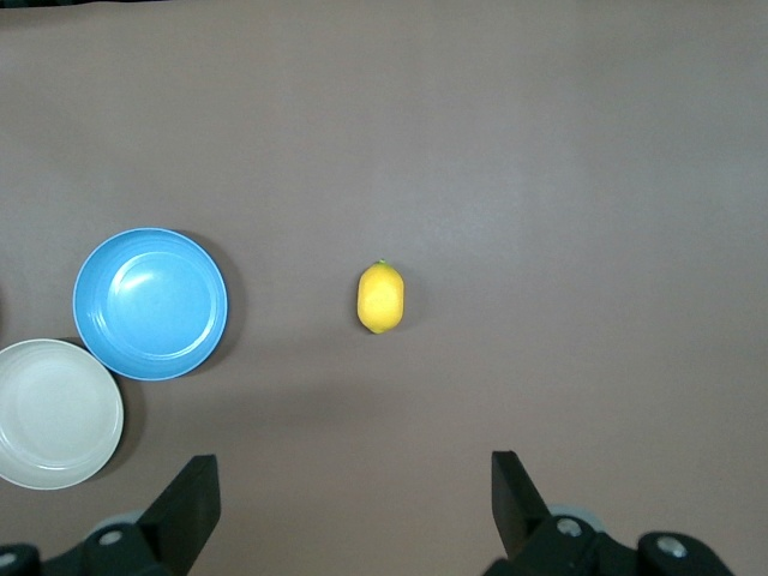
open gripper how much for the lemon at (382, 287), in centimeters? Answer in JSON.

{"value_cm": 5.5}

